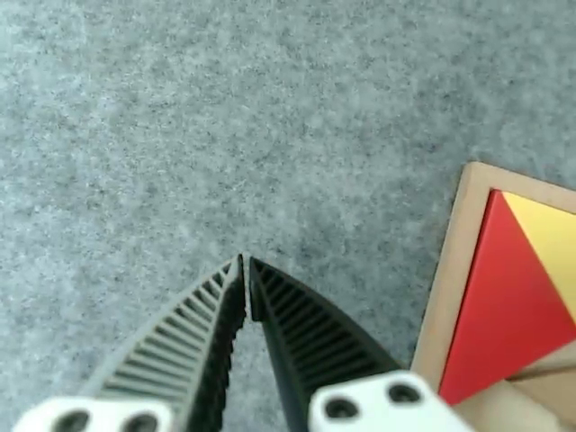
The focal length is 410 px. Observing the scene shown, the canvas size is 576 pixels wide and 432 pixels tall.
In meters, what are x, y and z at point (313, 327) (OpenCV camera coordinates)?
(0.007, 0.026, 0.097)

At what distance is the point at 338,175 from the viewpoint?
0.18m

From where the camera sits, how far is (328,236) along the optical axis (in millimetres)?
179

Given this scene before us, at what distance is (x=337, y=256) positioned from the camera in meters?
0.18

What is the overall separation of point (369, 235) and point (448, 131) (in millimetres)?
62

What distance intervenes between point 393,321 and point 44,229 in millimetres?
156

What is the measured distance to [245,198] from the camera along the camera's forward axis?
18.1cm

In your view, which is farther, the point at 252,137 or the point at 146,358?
the point at 252,137

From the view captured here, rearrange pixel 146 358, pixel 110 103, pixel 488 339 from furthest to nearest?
pixel 110 103
pixel 488 339
pixel 146 358

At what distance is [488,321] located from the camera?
0.544ft

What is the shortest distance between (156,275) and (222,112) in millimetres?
79

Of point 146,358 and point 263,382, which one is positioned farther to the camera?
point 263,382

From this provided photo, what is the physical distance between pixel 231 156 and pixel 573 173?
0.16 metres

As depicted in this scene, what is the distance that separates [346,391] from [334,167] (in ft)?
0.41

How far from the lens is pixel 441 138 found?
0.19 metres

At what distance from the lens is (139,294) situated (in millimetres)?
174

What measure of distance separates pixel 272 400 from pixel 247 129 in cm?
11.8

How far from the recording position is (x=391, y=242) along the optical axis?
18.0 centimetres

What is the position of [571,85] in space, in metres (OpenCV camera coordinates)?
(0.137, -0.064, 0.195)

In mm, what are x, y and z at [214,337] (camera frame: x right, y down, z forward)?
(-16, 27, 94)

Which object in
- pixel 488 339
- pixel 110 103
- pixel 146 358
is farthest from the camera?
pixel 110 103

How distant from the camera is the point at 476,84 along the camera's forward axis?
194 mm

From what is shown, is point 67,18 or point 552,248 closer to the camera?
point 552,248
